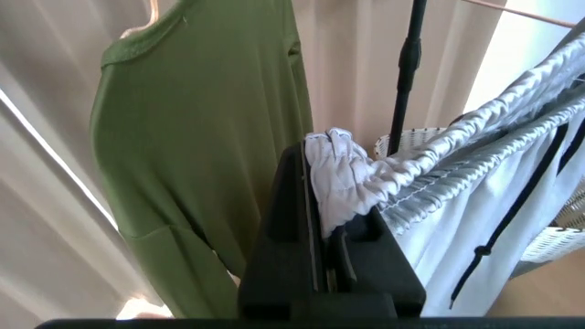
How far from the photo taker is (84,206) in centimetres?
70.5

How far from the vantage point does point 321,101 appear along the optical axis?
32.57 inches

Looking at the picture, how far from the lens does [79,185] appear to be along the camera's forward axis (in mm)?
674

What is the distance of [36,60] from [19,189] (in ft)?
0.958

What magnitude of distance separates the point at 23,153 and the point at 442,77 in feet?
3.963

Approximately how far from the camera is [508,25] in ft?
3.179

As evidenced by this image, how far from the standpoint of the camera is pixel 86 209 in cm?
71.2

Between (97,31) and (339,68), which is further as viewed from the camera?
(339,68)

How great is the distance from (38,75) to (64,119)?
0.091 metres

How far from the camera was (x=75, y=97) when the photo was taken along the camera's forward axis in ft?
1.882

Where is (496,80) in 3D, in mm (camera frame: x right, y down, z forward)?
(765, -312, 1080)

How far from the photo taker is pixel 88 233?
0.756 meters

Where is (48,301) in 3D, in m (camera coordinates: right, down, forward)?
(-0.654, 0.370, 0.791)

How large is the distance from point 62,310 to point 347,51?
107.5 cm

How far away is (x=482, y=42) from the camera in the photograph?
103.0cm

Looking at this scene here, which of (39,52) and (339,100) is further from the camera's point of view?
(339,100)

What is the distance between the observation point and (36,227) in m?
0.676

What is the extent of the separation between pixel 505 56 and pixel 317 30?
30.01 inches

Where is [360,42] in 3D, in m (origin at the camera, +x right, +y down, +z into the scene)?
(0.185, -0.322, 0.774)

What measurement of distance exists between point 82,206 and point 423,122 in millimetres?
1151

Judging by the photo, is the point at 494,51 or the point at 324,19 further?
the point at 494,51

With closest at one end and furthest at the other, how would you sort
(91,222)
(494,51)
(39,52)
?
(39,52)
(91,222)
(494,51)

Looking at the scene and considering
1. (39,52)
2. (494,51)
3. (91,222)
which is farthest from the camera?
(494,51)
